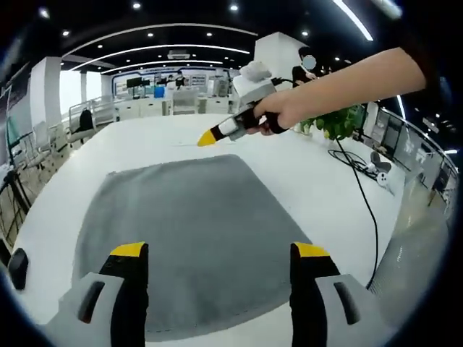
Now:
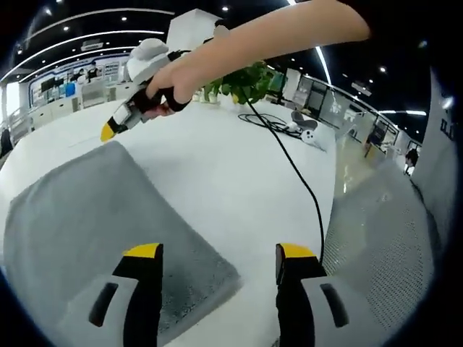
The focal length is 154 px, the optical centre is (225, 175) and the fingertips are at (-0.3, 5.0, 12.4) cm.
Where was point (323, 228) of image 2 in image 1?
[378, 259]
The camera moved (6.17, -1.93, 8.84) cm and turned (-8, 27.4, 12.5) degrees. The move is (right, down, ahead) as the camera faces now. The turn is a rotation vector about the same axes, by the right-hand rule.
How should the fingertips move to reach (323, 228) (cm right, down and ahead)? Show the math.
Same point in image 1: (378, 259)
Lens distortion: too large to triangulate
Estimated depth ≈ 21.0 cm
Right of the camera ≈ 16.8 cm
Down from the camera ≈ 9.1 cm
From the fingertips = (right, down, depth) - fingertips = (16.8, 9.1, 21.0) - (-0.3, 5.0, 12.4) = (17.1, 4.1, 8.6) cm
Between the fingers? no
